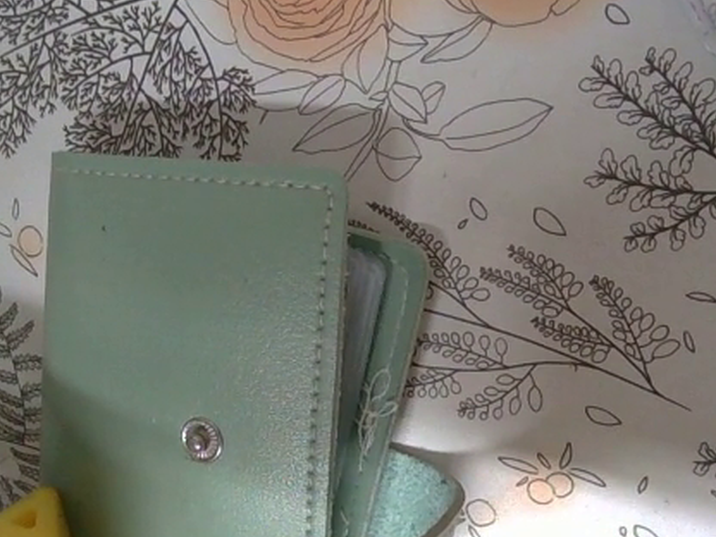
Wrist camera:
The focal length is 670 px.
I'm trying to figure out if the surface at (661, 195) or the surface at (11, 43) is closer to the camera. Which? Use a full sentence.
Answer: In the depth comparison of the surface at (661, 195) and the surface at (11, 43), the closer one is the surface at (661, 195).
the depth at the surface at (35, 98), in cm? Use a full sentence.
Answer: From the lens, the surface at (35, 98) is about 16.0 cm away.
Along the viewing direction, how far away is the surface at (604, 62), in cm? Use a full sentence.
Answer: Seen from the camera, the surface at (604, 62) lies at a depth of 11.8 cm.
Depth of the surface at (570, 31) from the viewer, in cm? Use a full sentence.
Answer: The camera is separated from the surface at (570, 31) by 12.0 cm.
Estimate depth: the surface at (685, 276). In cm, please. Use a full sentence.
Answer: The surface at (685, 276) lies at roughly 11.5 cm from the camera.
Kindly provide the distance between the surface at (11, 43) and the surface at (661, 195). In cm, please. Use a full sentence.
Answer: In the real scene, the surface at (11, 43) and the surface at (661, 195) are separated by 14.5 cm, point to point.
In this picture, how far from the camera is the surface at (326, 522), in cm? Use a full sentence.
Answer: From where the picture was taken, the surface at (326, 522) is about 12.2 cm away.
